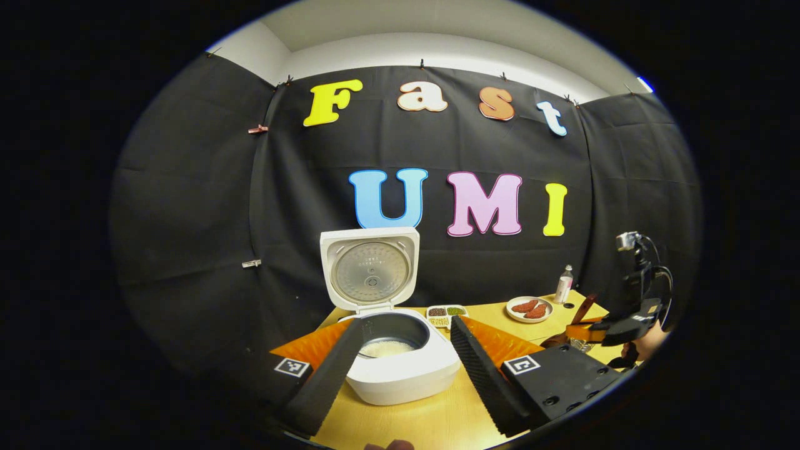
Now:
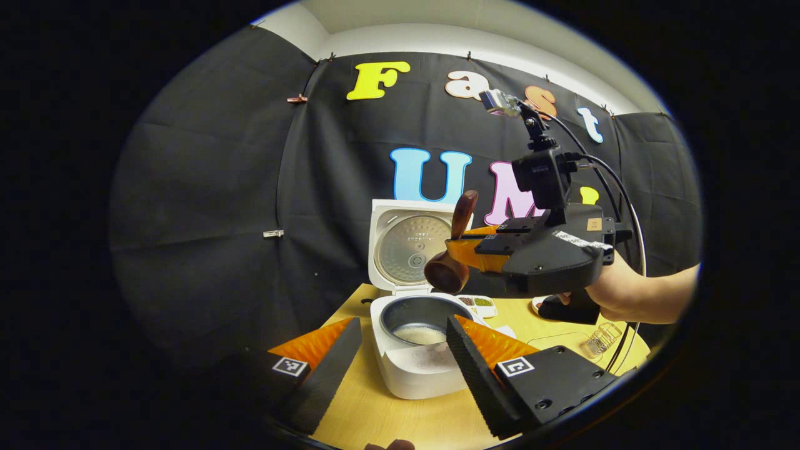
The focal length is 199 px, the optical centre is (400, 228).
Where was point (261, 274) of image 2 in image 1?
[247, 301]
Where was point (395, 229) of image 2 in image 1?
[345, 257]
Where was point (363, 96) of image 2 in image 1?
[318, 121]
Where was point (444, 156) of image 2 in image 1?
[400, 174]
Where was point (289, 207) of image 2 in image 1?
[262, 238]
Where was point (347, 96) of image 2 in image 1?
[304, 123]
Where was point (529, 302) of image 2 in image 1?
[503, 307]
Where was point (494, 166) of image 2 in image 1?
[451, 177]
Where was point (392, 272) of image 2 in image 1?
[352, 294]
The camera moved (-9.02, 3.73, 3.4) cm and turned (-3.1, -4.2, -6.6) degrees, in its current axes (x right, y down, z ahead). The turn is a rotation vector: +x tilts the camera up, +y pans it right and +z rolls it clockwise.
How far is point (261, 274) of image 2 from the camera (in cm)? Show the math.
Match in image 1: (247, 301)
Lens distortion: too large to triangulate
Depth by eye ≈ 70.5 cm
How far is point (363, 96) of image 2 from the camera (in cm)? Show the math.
Match in image 1: (318, 121)
Lens distortion: too large to triangulate
Depth by eye ≈ 73.1 cm
